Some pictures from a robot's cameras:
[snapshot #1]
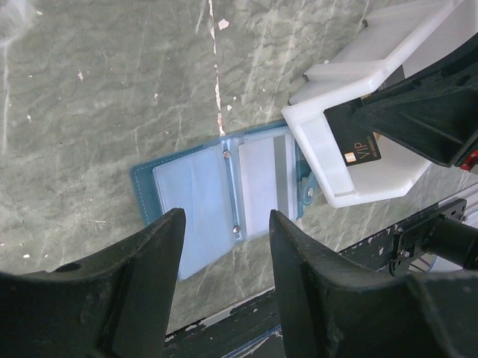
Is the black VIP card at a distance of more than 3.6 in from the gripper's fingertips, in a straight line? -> yes
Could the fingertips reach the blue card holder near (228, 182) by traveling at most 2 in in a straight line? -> no
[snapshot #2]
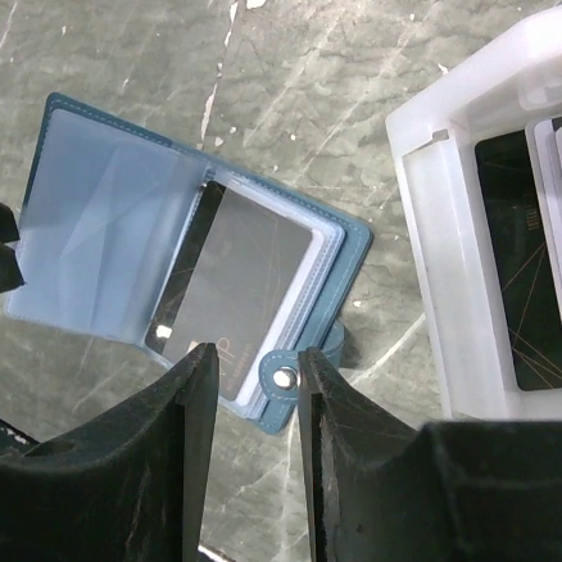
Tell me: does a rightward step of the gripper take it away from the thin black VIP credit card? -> yes
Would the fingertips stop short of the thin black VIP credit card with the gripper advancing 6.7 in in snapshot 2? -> no
